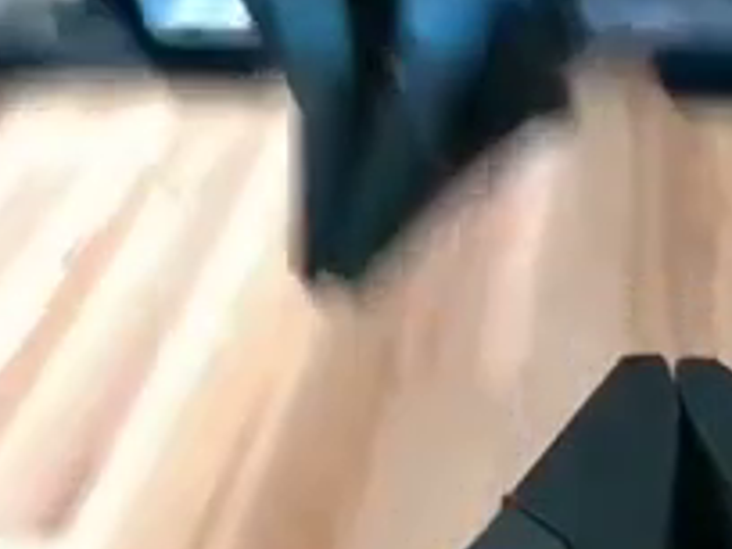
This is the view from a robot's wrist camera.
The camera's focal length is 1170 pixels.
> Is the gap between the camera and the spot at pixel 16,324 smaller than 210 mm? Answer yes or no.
no
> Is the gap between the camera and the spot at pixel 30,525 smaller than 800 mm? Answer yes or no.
yes
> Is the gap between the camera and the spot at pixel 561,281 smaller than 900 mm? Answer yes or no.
yes
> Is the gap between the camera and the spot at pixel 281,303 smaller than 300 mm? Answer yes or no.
no
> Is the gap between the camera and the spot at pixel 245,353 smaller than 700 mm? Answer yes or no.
yes
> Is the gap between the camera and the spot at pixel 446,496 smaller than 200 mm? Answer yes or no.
no
